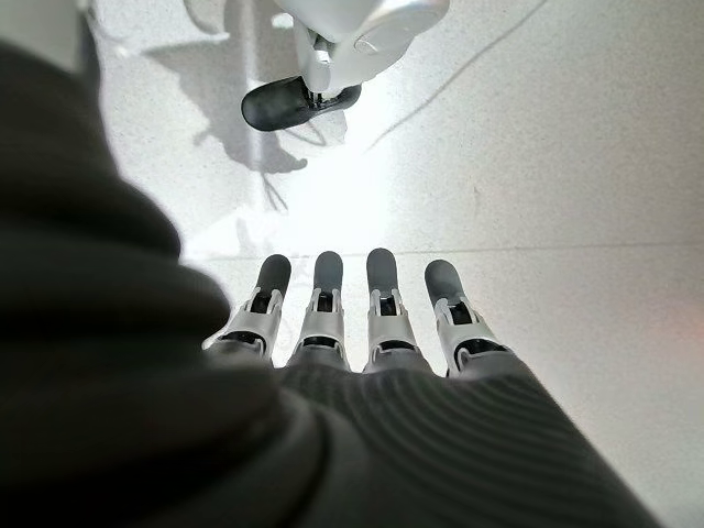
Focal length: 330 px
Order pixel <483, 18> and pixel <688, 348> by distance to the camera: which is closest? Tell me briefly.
Should be pixel <483, 18>.

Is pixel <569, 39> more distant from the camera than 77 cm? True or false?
False.

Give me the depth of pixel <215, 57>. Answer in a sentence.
Its depth is about 45.5 cm.

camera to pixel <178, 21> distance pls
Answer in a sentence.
Pixel <178, 21> sits about 44.2 cm away.

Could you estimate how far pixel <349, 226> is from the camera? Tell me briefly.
Roughly 51.9 cm from the viewpoint.

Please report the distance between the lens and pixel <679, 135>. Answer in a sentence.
Its depth is about 49.5 cm.

